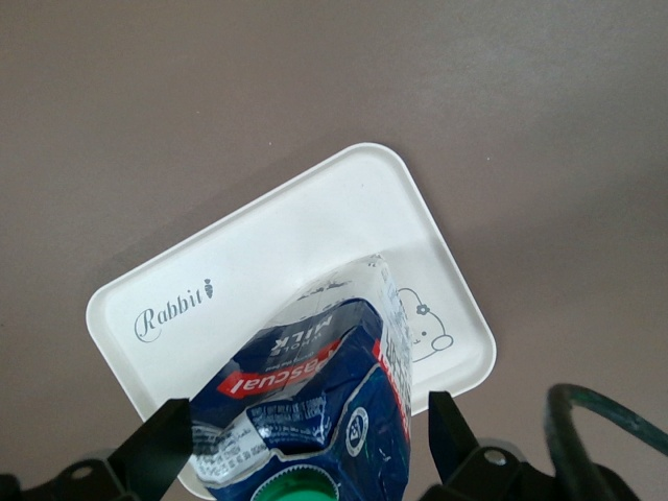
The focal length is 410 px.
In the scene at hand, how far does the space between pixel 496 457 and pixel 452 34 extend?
299 mm

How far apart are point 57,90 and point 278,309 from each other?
257mm

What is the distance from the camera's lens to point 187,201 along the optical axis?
33.4 cm

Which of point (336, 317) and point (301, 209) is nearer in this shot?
point (336, 317)

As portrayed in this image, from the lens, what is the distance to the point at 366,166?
31.6 centimetres

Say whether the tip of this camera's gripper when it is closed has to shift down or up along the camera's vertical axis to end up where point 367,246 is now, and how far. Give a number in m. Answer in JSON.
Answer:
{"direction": "up", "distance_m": 0.064}

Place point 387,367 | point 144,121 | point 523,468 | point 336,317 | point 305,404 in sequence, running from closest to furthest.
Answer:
point 523,468 < point 305,404 < point 387,367 < point 336,317 < point 144,121

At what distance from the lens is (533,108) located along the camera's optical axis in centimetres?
30.5

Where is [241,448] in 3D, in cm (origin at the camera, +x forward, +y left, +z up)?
(12.8, 3.0, -6.3)

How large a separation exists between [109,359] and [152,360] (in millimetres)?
37

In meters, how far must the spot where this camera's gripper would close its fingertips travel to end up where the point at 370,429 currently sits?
0.029

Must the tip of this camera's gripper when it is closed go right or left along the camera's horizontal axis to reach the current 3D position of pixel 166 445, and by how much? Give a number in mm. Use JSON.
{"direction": "left", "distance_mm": 43}

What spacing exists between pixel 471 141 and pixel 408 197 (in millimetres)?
65

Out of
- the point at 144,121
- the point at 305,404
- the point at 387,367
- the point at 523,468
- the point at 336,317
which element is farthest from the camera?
the point at 144,121

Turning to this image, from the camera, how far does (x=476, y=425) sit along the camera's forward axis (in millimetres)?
340

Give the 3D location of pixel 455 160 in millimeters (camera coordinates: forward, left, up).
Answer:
(314, -93, 72)

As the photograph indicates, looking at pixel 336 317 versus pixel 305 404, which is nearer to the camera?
pixel 305 404

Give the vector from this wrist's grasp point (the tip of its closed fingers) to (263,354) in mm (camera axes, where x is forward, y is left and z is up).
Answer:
(23, 23, 12)

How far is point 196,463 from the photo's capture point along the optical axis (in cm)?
13.5

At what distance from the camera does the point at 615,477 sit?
0.306 ft

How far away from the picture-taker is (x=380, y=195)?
1.044 feet

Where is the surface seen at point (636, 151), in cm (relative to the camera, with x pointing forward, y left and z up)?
(30.3, -22.7, 7.6)

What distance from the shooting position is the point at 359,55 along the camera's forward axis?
0.310 meters

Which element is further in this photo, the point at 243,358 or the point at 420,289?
the point at 420,289

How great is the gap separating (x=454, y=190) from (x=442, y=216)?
0.074ft

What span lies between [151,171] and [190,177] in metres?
0.034

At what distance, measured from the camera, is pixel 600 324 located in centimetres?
32.2
